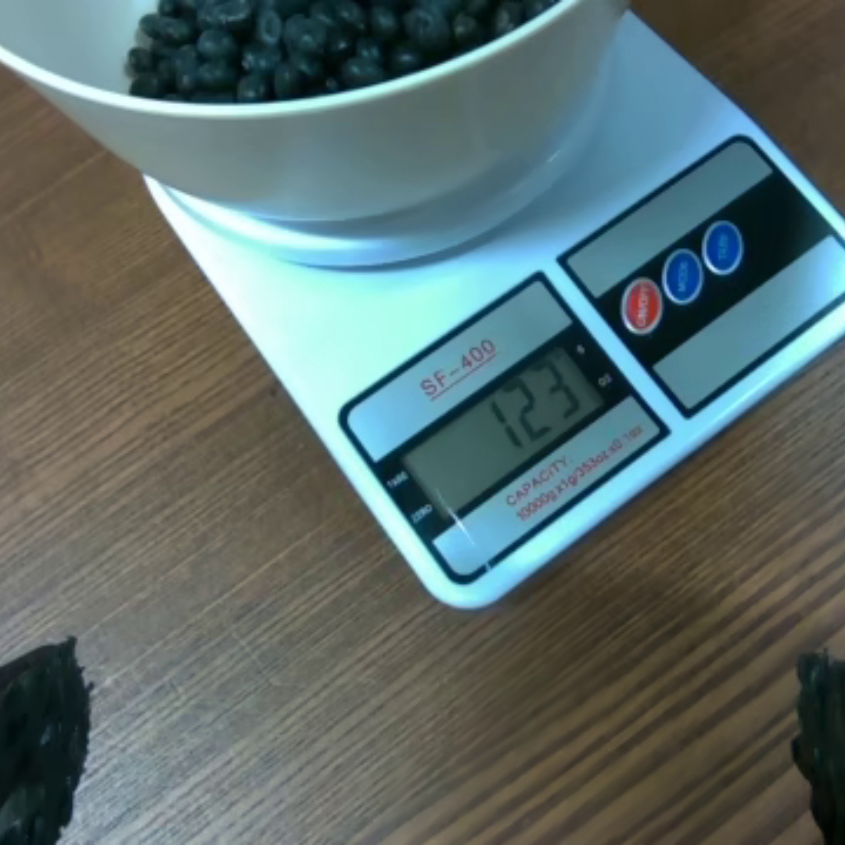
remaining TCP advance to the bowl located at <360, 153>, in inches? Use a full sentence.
To be level with the bowl located at <360, 153>, the gripper must still advance 3.3 inches.
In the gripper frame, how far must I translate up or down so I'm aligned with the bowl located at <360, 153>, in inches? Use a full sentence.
The up/down offset of the bowl located at <360, 153> from the tool axis, in gripper coordinates, is 2.2 inches up.
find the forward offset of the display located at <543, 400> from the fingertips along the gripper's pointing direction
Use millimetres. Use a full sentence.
In the gripper's forward direction, the gap from the tips to the display located at <543, 400> measures 110 millimetres.
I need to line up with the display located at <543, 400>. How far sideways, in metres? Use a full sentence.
With respect to the gripper tips, the lateral displacement of the display located at <543, 400> is 0.022 metres right.
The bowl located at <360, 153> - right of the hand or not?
nope
